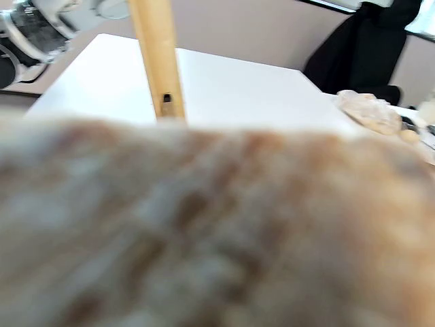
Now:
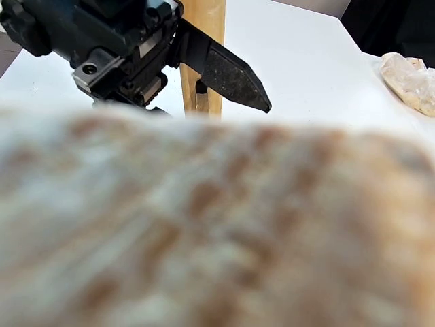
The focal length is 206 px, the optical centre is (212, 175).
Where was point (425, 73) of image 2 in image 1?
[376, 102]
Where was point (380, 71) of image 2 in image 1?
[339, 104]
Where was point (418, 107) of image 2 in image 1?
[376, 128]
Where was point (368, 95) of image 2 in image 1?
[332, 121]
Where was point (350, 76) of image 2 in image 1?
[315, 109]
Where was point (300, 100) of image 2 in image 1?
[277, 125]
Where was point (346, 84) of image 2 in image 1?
[313, 114]
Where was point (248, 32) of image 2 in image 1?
[230, 80]
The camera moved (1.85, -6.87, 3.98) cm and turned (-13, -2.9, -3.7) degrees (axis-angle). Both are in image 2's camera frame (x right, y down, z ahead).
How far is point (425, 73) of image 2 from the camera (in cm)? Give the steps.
In image 1: (376, 102)
Lens distortion: too large to triangulate
Depth by eye ≈ 52.3 cm
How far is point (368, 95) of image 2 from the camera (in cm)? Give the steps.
In image 1: (332, 121)
Lens distortion: small
Corrected for the turn = (332, 121) rotated by (13, 2.9, 3.7) degrees = (363, 74)
Disparity in y = 74 - 95 = -21 px
Pixels from centre = 74 - 175 = -101 px
Depth = (focal length · move down - pixels from centre · move ahead) / disparity = (206 · (-6.87) - (-101) · 3.98) / (-21) = (-1415.22 - (-401.98)) / (-21) = -1013.24 / (-21) = 48.2 cm
